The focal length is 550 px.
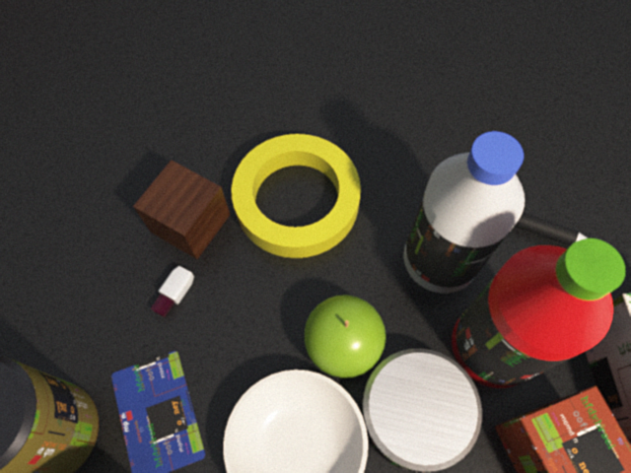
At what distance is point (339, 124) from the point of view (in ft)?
1.75

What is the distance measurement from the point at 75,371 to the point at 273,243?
18.7 centimetres

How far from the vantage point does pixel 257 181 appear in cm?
49.7

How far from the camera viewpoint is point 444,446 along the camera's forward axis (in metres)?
0.38

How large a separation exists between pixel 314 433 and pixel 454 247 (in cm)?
17.4

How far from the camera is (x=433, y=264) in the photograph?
1.376 feet

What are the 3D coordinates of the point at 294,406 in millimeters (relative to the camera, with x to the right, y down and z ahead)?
(-16, 130, 422)

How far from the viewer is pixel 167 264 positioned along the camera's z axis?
0.48m

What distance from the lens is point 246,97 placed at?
1.800 feet

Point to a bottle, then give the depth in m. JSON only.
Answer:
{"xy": [538, 311], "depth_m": 0.310}

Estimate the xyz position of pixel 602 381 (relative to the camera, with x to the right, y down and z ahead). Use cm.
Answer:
(21.9, 11.1, 42.0)

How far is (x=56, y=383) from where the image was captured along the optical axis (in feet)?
1.22

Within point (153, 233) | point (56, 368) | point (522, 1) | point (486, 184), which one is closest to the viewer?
point (486, 184)

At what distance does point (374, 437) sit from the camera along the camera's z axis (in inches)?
15.21

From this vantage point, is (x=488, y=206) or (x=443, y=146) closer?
(x=488, y=206)

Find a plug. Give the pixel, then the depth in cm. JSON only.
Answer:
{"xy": [173, 290], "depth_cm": 45.1}

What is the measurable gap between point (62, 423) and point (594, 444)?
1.134ft

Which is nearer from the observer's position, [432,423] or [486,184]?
[486,184]

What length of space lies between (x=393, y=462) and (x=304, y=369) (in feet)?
0.32
